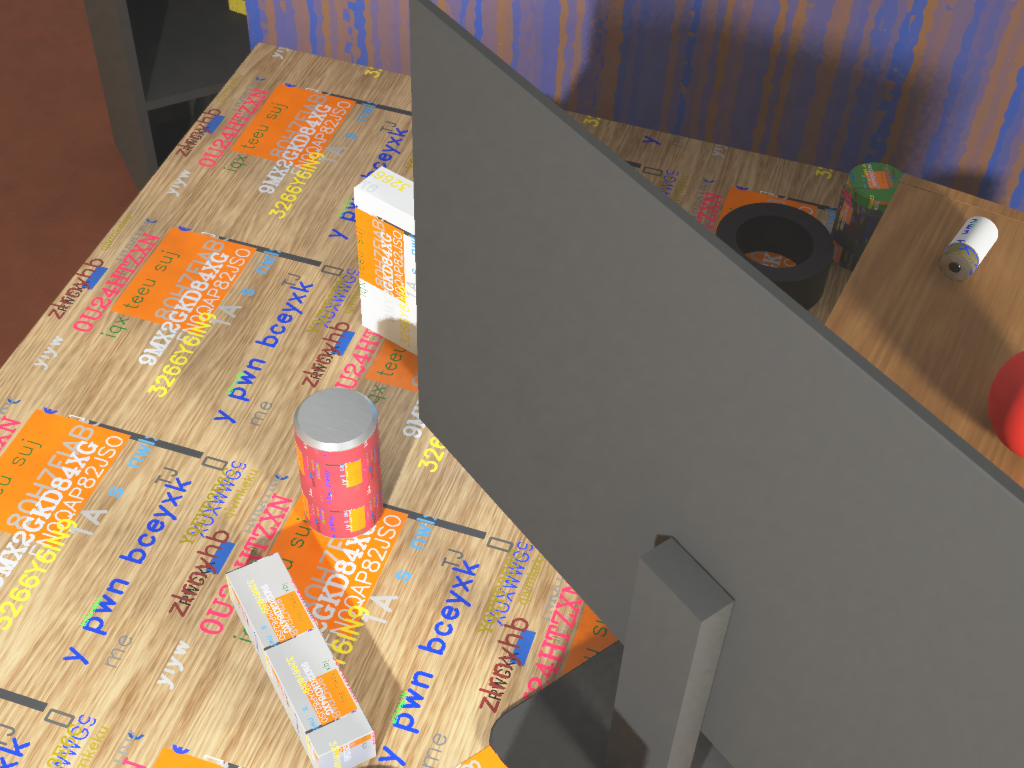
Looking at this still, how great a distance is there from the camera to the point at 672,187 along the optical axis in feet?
4.919

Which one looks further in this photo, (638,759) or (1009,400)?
(638,759)

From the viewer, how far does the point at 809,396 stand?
0.672m

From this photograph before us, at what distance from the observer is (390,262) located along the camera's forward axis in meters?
1.255

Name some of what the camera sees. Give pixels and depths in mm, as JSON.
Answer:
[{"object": "can", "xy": [339, 462], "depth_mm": 1098}, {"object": "battery", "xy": [968, 248], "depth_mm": 1034}]

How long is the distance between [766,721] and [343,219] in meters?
0.777

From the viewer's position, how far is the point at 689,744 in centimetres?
92.8

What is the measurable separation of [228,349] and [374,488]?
256mm

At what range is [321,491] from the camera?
3.700 feet

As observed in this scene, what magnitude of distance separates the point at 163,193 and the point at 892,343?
0.801m

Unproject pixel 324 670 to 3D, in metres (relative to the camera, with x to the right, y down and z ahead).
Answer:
(-0.139, 0.212, 1.048)

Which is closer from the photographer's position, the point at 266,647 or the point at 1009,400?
the point at 1009,400

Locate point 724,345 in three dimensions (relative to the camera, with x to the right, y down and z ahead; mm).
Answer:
(107, -19, 712)

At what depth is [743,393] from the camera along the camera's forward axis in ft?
2.350

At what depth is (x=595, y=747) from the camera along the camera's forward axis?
104.4 cm

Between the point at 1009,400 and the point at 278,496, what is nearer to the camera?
the point at 1009,400

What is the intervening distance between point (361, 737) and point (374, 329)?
445 millimetres

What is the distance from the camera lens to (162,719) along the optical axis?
3.474 feet
